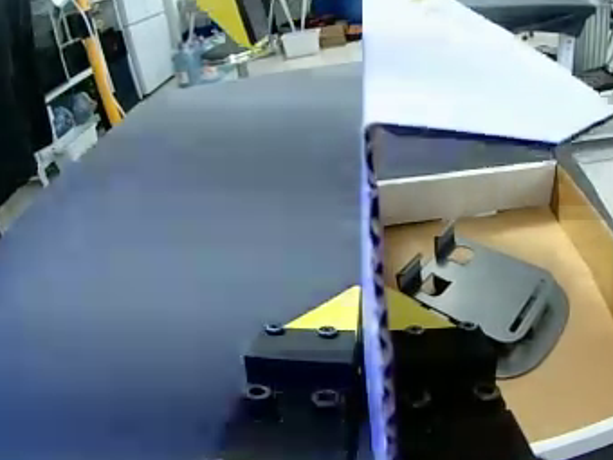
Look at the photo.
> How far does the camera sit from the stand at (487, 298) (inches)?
7.4in
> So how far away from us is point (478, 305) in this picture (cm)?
18.6cm
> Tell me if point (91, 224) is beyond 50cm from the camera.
No
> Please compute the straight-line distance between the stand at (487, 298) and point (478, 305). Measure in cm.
0.7cm
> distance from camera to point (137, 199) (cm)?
40.4cm
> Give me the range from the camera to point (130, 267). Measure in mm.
311mm
